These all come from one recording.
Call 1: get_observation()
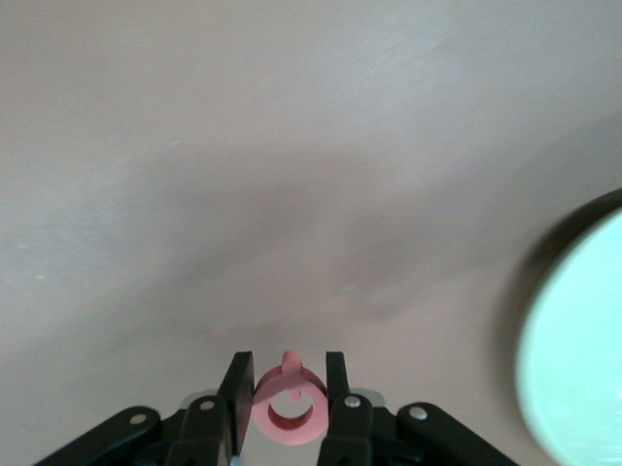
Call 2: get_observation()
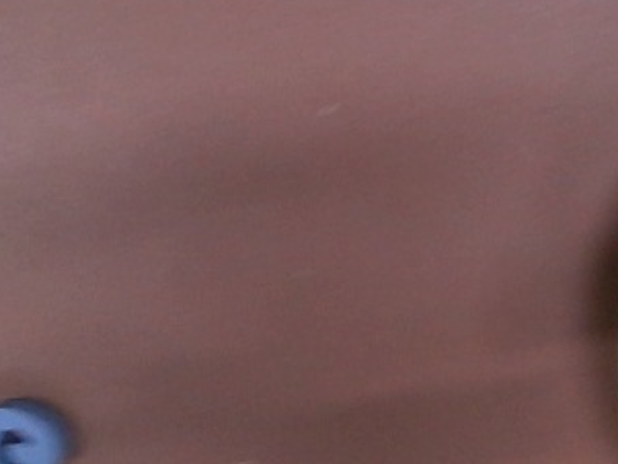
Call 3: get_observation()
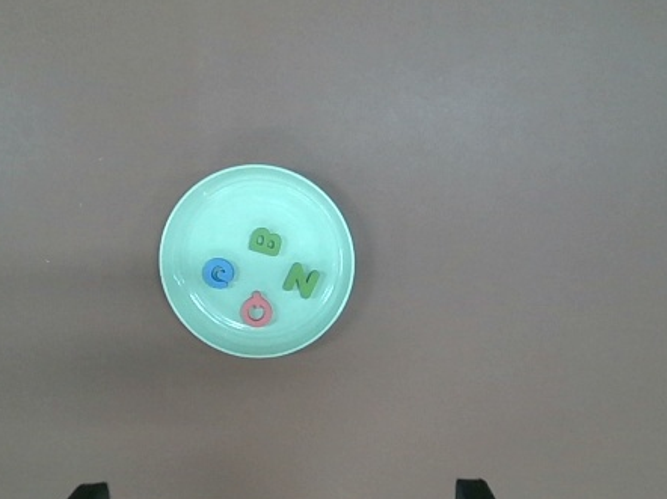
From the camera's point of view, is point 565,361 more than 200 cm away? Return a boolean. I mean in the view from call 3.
False
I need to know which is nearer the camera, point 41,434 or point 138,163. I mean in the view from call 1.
Point 138,163.
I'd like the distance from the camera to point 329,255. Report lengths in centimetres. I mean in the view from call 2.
25.3 cm.
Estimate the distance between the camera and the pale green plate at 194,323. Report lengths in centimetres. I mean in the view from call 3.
60.5 cm.
